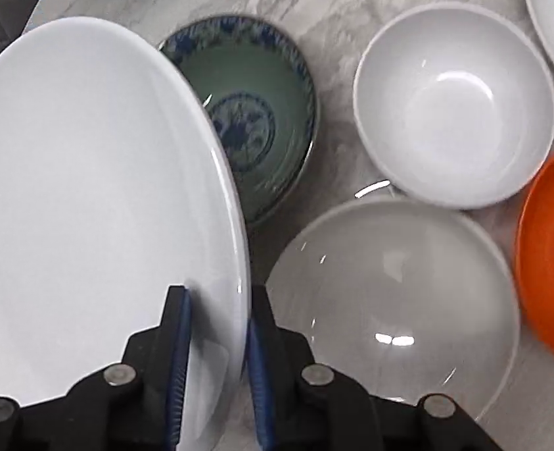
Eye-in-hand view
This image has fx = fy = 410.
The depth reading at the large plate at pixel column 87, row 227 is 16.3 cm.
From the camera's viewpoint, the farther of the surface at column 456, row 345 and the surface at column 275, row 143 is the surface at column 275, row 143.
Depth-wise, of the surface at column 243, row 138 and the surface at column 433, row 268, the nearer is the surface at column 433, row 268.
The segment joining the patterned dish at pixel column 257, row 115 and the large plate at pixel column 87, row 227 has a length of 14.7 cm.
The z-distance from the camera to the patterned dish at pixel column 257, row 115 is 26.7 cm.
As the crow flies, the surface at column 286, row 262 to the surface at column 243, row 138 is 9.1 cm.
